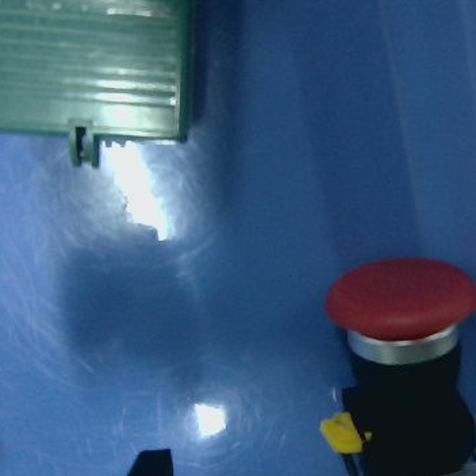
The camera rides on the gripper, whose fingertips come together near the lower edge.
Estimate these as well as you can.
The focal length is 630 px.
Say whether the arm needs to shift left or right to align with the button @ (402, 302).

Right

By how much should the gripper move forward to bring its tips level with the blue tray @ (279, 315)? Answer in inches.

0.9in

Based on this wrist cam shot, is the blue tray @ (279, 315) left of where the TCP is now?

Yes

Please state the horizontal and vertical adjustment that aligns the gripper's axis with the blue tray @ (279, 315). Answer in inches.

0.8in to the left / 1.3in up

